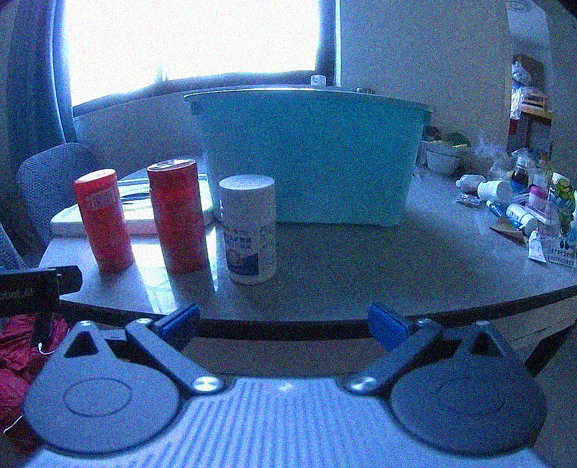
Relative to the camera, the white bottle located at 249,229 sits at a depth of 0.216 m.
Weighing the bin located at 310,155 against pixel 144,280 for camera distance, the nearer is pixel 144,280.
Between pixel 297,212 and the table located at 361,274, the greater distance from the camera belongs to pixel 297,212.
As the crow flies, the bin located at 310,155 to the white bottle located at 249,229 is 0.132 m.
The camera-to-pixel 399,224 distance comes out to 0.364 m.
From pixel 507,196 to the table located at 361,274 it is 0.413 m.
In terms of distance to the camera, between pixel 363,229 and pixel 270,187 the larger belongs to pixel 363,229.
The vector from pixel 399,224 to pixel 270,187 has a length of 0.233 m.
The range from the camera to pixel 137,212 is 0.364 m.
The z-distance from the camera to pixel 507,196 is 0.397 m.
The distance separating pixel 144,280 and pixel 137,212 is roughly 0.168 m.
